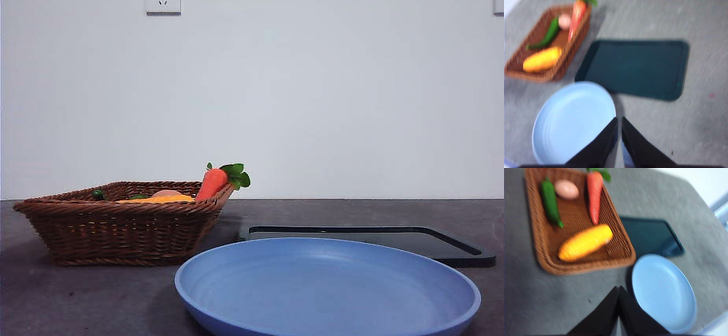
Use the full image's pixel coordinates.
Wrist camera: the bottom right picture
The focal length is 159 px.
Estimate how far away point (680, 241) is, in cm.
60.7
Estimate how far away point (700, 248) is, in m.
0.651
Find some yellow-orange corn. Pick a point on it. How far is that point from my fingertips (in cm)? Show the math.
Where the fingertips would meet: pixel (620, 290), depth: about 12.3 cm
Yellow-orange corn: pixel (585, 242), depth: about 31.7 cm
Ahead = object depth - fingertip depth = 31.7 - 12.3 = 19.4 cm
Right of the fingertips: about -6.8 cm
Down from the fingertips: about -4.9 cm
Total distance = sqrt(ahead^2 + right^2 + down^2) = sqrt(19.4^2 + (-6.8)^2 + (-4.9)^2) = 21.1 cm
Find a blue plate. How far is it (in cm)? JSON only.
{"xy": [663, 292], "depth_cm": 42.4}
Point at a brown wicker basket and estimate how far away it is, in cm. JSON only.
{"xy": [545, 265], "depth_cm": 24.4}
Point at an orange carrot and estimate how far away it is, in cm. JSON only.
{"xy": [594, 194], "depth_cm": 41.0}
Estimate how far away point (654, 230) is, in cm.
55.7
